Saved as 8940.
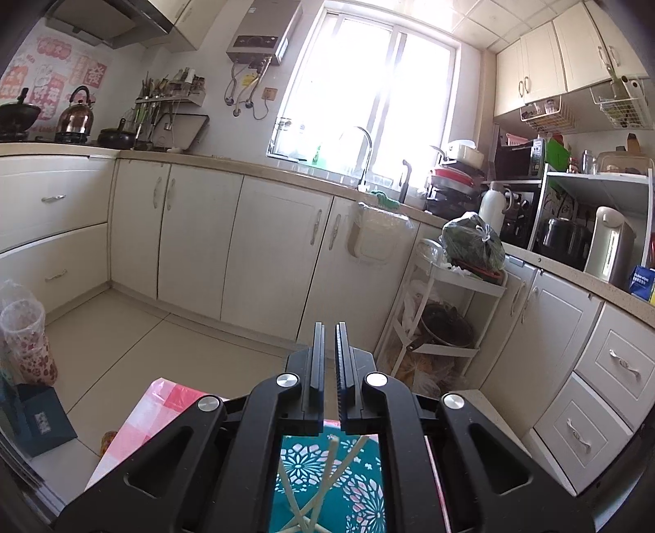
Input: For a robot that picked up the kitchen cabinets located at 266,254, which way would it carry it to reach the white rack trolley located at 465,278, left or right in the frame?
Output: right
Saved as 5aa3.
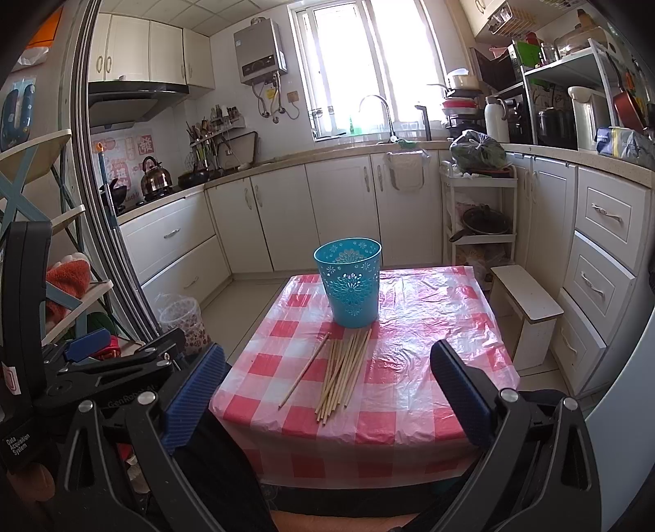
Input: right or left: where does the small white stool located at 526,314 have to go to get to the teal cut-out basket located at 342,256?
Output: left
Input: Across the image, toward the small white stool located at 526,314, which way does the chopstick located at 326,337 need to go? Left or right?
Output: right
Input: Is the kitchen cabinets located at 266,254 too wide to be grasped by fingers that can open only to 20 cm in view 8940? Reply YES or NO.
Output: YES
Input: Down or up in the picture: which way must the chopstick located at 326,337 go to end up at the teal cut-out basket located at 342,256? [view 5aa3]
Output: up
